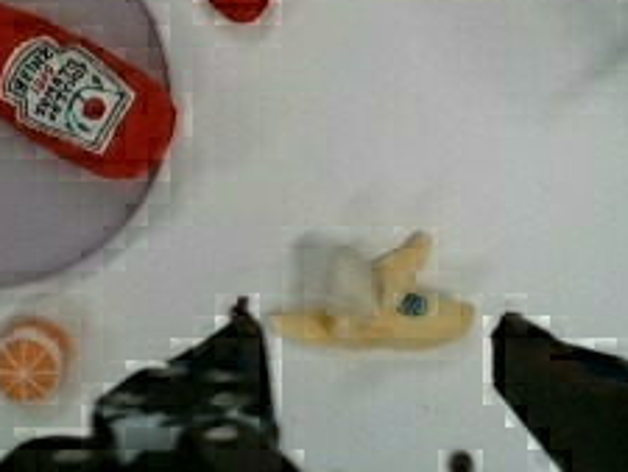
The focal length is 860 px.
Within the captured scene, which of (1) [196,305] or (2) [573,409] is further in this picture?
(1) [196,305]

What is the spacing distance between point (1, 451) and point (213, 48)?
1.010ft

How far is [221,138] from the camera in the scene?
22.87 inches

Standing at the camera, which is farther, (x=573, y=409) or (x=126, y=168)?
(x=126, y=168)

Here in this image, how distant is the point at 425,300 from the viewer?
595 millimetres

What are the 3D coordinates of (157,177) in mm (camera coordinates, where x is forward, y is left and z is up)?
(572, 105, 39)

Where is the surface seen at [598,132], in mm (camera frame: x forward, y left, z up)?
(608, -191, 71)

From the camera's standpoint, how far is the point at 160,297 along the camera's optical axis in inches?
22.85

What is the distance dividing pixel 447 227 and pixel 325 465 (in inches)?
7.10

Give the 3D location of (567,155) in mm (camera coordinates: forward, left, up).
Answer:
(605, -171, 55)

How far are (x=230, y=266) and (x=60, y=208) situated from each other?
12.2 centimetres

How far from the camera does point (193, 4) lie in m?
0.576

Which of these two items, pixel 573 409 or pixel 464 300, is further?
pixel 464 300

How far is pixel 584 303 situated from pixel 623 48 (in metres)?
0.174

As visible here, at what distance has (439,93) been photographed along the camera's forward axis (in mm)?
596

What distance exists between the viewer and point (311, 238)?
0.590m

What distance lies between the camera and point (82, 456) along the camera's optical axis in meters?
0.102

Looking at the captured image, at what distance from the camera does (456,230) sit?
1.967ft

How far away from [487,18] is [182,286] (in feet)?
0.906

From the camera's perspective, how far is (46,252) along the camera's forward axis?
22.28 inches

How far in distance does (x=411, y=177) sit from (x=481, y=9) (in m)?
0.124
